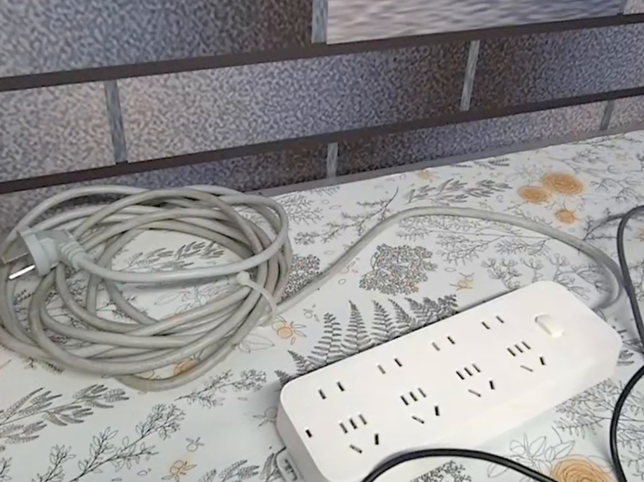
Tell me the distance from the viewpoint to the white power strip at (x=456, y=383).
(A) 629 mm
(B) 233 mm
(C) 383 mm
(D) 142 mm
(C) 383 mm
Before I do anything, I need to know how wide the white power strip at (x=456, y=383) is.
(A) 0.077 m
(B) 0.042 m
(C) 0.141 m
(A) 0.077 m
